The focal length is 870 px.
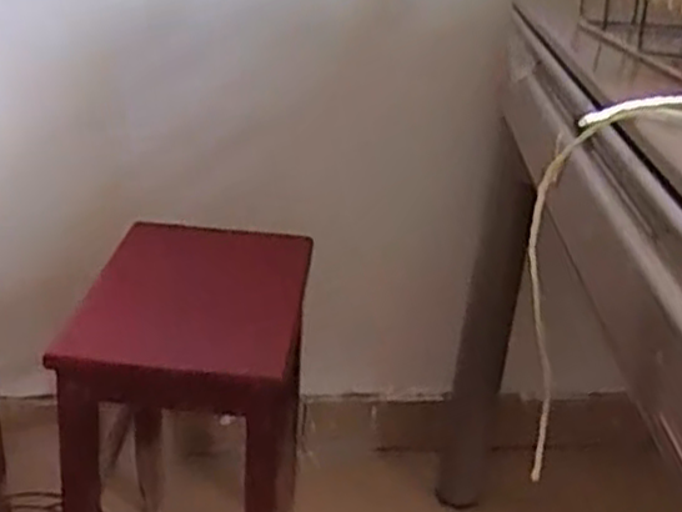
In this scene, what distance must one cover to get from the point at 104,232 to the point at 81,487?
564 mm

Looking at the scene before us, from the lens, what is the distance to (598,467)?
1.35 meters

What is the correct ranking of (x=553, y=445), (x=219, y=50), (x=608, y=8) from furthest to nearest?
(x=553, y=445) → (x=219, y=50) → (x=608, y=8)

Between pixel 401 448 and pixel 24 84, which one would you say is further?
pixel 401 448

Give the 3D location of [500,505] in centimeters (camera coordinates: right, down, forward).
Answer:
(24.8, 39.1, 139.5)

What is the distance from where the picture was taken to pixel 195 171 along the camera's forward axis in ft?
4.27

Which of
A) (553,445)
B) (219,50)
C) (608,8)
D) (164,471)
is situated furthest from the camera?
(553,445)

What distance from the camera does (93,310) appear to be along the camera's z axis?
1.03 metres

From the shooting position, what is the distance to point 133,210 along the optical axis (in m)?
1.36

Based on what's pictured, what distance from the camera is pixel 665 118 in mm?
586

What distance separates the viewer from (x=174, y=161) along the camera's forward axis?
1279mm

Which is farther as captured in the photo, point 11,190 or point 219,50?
point 11,190

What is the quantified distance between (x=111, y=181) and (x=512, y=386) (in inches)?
28.16

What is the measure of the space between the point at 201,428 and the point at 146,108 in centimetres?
49.2

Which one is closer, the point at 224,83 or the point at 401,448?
the point at 224,83

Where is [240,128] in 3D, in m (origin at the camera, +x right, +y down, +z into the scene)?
(-0.148, -0.187, 1.260)

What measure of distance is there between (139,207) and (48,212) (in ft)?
0.54

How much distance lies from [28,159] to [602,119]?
96.7 centimetres

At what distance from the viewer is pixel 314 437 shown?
1.46m

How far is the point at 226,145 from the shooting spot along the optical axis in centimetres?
127.5

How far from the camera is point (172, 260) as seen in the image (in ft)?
3.49

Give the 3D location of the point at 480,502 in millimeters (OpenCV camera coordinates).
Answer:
(219, 390, 1407)

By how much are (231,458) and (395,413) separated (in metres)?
0.29
